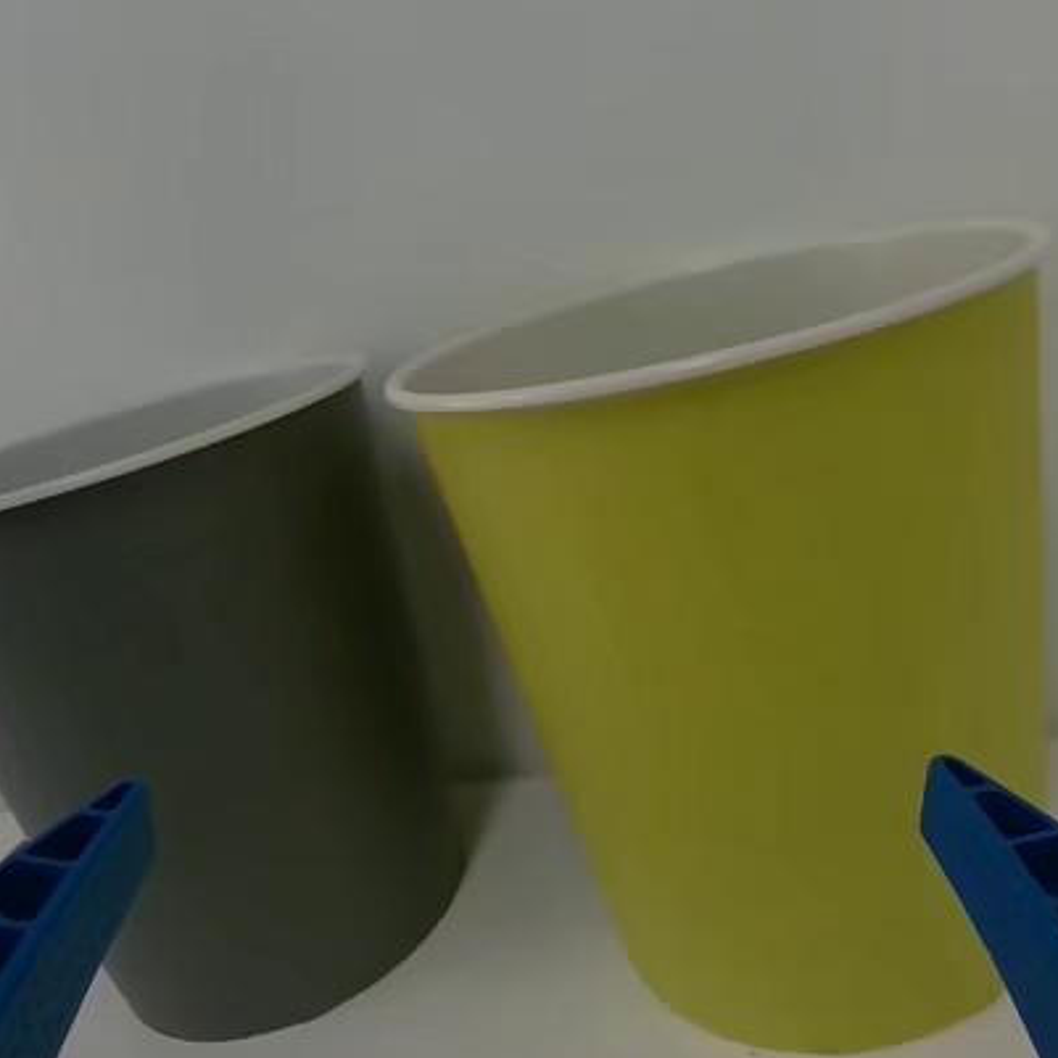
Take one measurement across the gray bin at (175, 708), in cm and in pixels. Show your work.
Actual size ≈ 27.5 cm
Opposite edges: (113, 412), (254, 1035)
Apparent size = √((254 - 113)² + (1035 - 412)²) = 639 px
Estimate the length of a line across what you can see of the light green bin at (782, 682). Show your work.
Actual size ≈ 28.2 cm
Opposite edges: (705, 268), (823, 1051)
Apparent size = √((823 - 705)² + (1051 - 268)²) = 792 px
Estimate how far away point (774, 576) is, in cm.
27.1
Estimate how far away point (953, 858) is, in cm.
13.8
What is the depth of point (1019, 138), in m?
0.378
